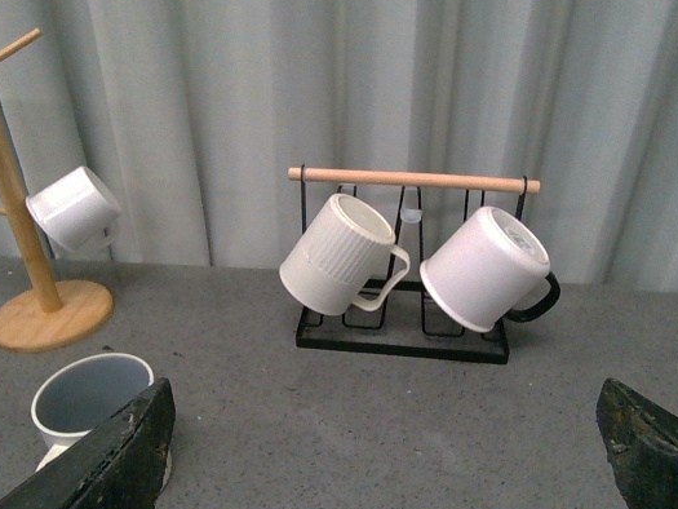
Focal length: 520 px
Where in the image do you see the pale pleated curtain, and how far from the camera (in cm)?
(x=308, y=63), 57cm

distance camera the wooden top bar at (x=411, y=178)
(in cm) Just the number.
52

